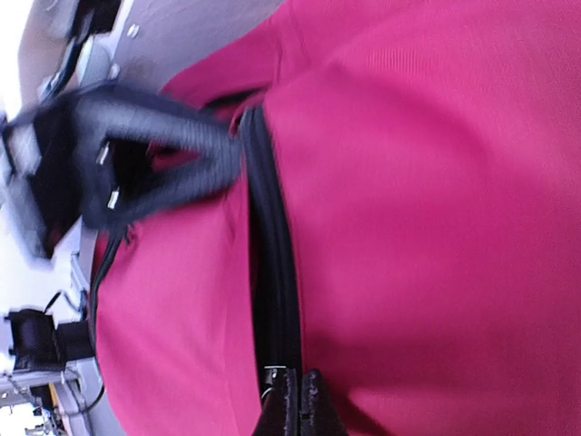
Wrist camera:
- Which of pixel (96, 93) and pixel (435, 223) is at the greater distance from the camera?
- In terms of distance to the camera, between pixel (96, 93) and pixel (435, 223) the larger belongs to pixel (96, 93).
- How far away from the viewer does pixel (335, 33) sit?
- The z-distance from the camera to pixel (335, 33) is 13.0 cm.
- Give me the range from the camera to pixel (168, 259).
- In camera coordinates, pixel (168, 259) has a depth of 13.8 cm.
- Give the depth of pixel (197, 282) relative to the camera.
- Relative to the camera, pixel (197, 282) sits at a depth of 12.7 cm.
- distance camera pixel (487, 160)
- Pixel (487, 160) lies at roughly 7.2 cm from the camera.
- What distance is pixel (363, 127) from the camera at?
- The distance from the camera to pixel (363, 127) is 9.5 cm.
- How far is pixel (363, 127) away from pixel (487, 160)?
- The Euclidean distance from pixel (363, 127) to pixel (487, 160) measures 4.1 cm.
